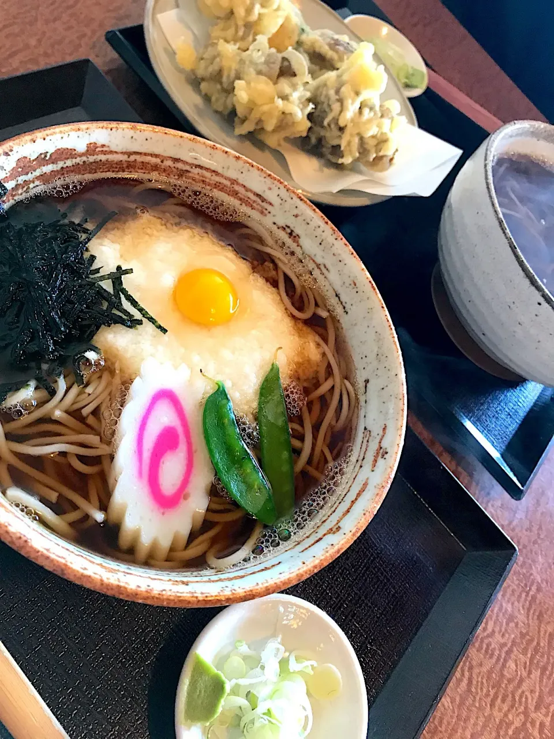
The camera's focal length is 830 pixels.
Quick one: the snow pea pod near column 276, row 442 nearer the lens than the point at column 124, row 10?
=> yep
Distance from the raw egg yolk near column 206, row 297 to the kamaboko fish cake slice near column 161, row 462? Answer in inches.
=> 3.0 in
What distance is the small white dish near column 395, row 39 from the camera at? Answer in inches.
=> 19.6 in
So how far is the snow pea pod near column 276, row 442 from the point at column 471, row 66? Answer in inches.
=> 13.5 in
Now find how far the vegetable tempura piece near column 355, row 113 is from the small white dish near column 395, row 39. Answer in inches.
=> 4.5 in
